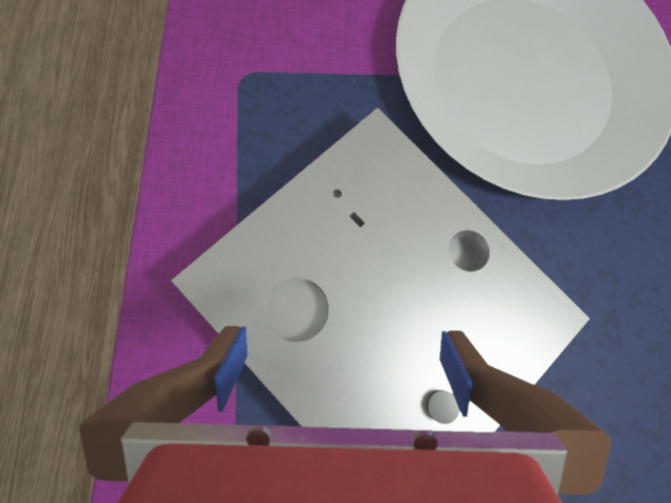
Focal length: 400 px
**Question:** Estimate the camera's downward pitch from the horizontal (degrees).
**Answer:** 77 deg

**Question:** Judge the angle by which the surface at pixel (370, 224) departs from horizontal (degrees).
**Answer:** 1 deg

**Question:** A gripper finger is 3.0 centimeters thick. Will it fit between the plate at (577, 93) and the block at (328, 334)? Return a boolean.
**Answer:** false

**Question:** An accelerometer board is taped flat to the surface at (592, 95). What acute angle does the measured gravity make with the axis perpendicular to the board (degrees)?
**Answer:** 0 deg

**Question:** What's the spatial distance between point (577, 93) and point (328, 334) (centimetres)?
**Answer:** 29.4 centimeters

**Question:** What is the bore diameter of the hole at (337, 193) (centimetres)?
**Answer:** 0.6 centimeters

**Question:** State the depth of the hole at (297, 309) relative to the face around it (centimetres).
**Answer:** 1.2 centimeters

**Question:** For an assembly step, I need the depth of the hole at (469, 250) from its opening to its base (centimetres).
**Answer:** 2.3 centimeters

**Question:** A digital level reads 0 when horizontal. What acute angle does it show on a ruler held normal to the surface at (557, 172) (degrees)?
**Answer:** 58 deg

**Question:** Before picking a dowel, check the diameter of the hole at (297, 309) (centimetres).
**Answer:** 3.9 centimeters

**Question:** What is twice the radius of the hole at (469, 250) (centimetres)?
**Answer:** 2.8 centimeters

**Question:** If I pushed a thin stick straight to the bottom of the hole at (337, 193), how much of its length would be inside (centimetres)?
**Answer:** 0.8 centimeters

